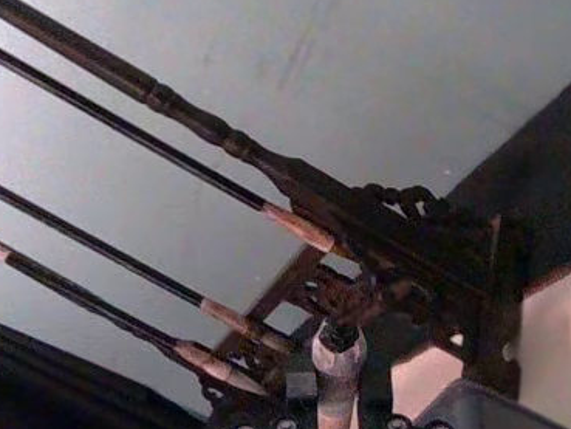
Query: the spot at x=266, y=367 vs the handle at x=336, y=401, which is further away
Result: The spot at x=266, y=367.
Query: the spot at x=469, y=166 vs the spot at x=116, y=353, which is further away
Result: The spot at x=116, y=353.
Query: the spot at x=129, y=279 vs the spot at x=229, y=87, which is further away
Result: The spot at x=129, y=279.
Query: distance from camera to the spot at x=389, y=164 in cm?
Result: About 49.4 cm.
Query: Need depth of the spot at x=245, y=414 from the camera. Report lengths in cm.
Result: About 48.2 cm.
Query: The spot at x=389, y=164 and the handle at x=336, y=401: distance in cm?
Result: About 35.4 cm.
